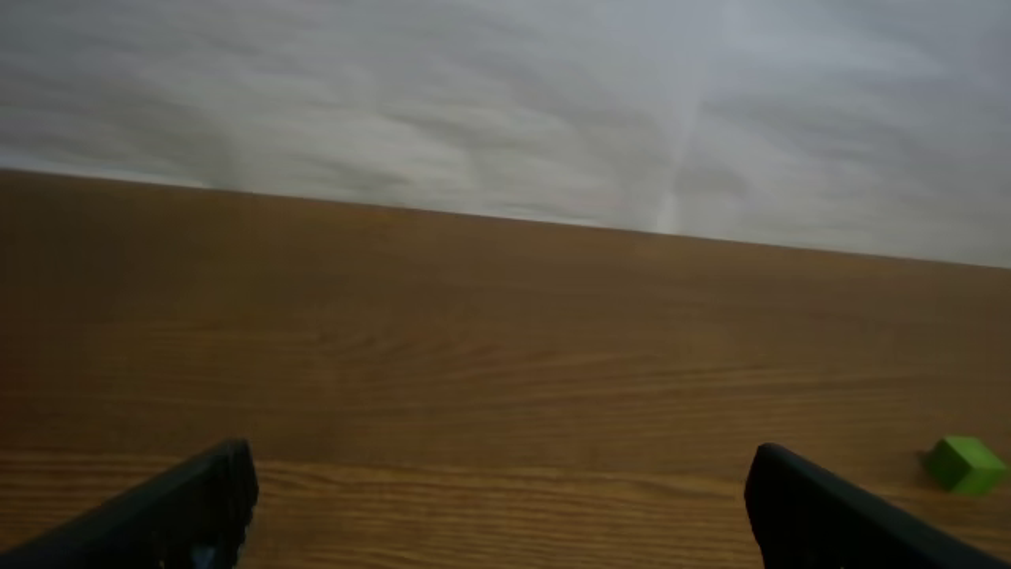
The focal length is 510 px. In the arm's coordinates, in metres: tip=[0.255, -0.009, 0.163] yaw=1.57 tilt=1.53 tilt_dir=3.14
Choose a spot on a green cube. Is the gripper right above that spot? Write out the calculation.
Green cube: pixel (965, 463)
Going straight down, the gripper lands: below the picture
Gap right in the picture ≈ 0.322 m
Gap up in the picture ≈ 0.190 m
Picture right, in the arm's axes = (cos(yaw), sin(yaw)) = (cos(1.57), sin(1.57)) = (0.001, 1.000)
Picture up, in the arm's axes = (-sin(yaw), cos(yaw)) = (-1.000, 0.001)
Move = gap right · picture right + gap up · picture up = 0.322 · (0.001, 1.000) + 0.190 · (-1.000, 0.001) = (-0.190, 0.322) m
Target = tip + move = (0.255, -0.009) + (-0.190, 0.322) = (0.065, 0.313) m
Distance to move = √((-0.190)² + 0.322²) = 0.374 m
Lined up (within 0.02 m)? 0.374 ≥ 0.02, so no
